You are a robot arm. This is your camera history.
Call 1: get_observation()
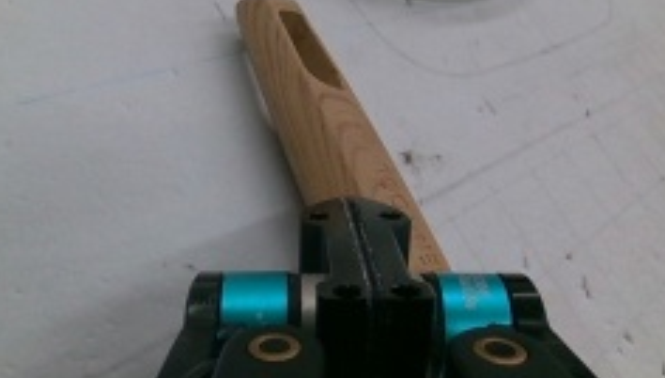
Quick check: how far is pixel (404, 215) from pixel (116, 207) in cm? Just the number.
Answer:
5.2
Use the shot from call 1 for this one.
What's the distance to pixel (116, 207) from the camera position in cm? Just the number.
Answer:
10.9
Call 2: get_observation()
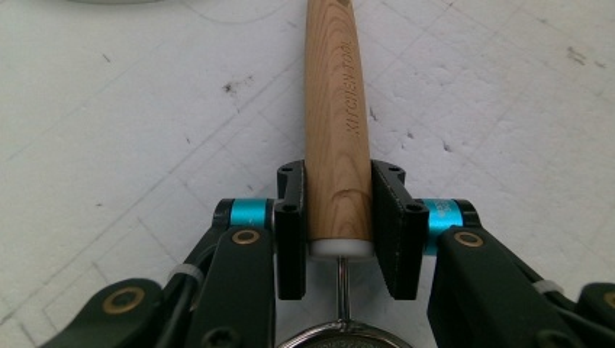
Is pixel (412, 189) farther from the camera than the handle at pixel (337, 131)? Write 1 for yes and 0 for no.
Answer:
1
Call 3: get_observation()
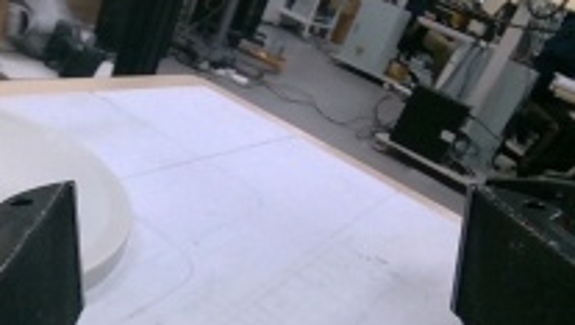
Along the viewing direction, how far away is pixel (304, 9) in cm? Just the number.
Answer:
524.0
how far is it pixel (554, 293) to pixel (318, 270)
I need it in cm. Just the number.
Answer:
33.0
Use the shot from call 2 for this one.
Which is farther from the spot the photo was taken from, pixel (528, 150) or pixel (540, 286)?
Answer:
pixel (528, 150)
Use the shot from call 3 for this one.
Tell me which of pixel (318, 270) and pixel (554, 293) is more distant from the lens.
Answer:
pixel (318, 270)
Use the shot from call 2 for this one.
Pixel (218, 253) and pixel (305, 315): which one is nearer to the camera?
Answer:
pixel (218, 253)
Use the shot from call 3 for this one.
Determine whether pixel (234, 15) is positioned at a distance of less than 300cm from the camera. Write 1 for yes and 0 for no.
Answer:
0
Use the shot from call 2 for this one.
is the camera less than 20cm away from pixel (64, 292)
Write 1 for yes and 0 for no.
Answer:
1
